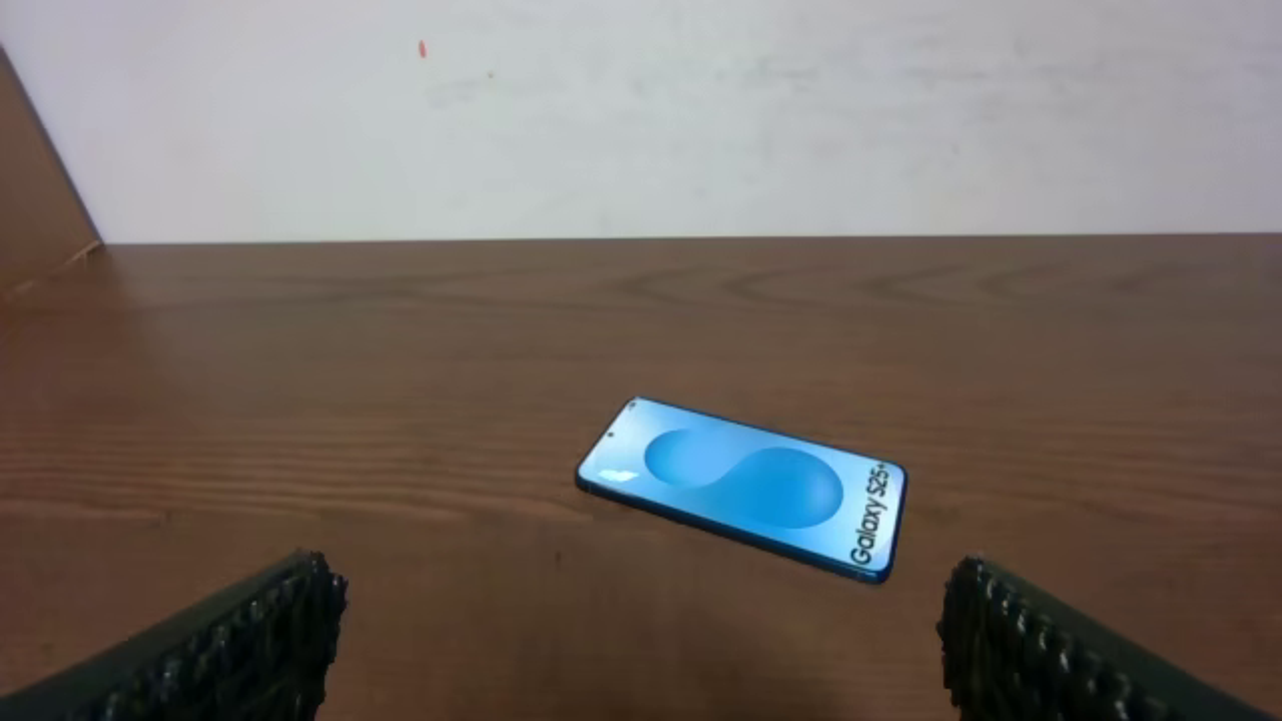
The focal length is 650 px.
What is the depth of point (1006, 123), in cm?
54.3
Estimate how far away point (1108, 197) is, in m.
0.576
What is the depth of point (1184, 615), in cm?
26.4
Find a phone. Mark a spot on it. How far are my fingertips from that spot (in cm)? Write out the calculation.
Where the fingertips would meet: at (639, 592), depth ≈ 9.5 cm
Phone: at (804, 499), depth ≈ 31.6 cm
Forward = object depth - fingertip depth = 31.6 - 9.5 = 22.1 cm
Right of the fingertips ≈ 7.8 cm
Down from the fingertips ≈ 3.3 cm
Straight-line distance = sqrt(forward^2 + right^2 + down^2) = sqrt(22.1^2 + 7.8^2 + 3.3^2) = 23.7 cm
